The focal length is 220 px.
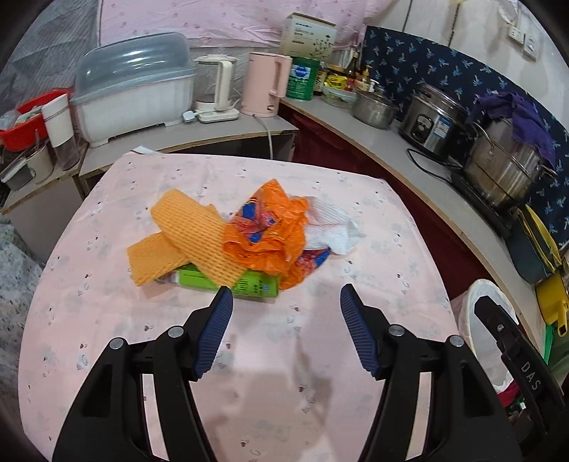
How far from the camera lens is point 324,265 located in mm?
295

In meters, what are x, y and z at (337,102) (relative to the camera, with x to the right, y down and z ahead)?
(0.218, -0.538, 0.790)

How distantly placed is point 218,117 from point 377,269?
0.62 metres

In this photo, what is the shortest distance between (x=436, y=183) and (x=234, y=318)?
2.030 feet

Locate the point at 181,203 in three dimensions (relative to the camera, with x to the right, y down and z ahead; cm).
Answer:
(-12.1, -3.1, 23.2)

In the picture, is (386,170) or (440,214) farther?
(386,170)

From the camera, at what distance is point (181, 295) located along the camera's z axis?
8.93 inches

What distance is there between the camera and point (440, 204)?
43.2cm

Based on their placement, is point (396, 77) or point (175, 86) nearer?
point (175, 86)

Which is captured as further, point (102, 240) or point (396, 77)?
point (396, 77)

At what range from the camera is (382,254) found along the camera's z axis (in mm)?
325

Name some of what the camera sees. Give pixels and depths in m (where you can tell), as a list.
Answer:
- lidded white box (135, 96): 0.407 m
- pink kettle (265, 84): 0.619 m
- crumpled orange wrapper (270, 231)
- green box (256, 285): 0.220 m
- pink-clothed table (107, 284): 0.208 m

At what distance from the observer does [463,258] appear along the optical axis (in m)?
0.43

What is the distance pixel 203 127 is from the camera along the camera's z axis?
585 millimetres

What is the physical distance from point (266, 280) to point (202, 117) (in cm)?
60.0

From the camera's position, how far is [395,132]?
0.76 meters

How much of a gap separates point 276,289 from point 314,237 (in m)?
0.10

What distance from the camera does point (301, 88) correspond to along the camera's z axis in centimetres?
73.0
